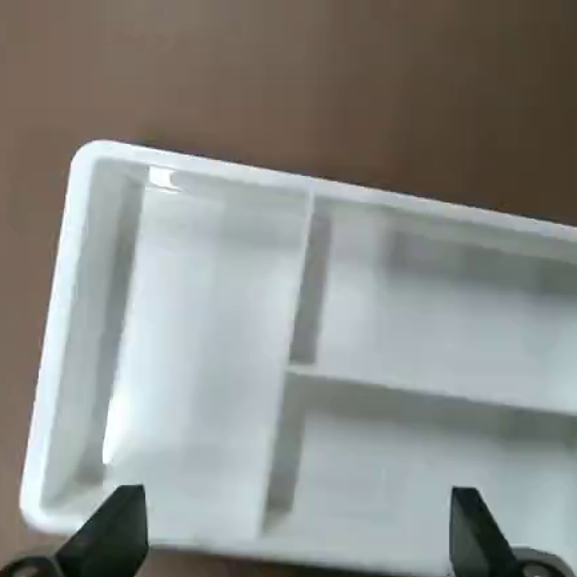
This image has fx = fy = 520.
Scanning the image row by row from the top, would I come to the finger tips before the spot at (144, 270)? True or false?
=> false
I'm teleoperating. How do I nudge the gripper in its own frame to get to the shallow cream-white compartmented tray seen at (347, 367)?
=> 1.5 centimetres right / 2.4 centimetres up / 7.5 centimetres forward
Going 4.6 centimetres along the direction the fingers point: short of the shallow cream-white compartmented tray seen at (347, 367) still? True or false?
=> true
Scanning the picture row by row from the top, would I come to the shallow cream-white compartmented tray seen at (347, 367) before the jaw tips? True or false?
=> true
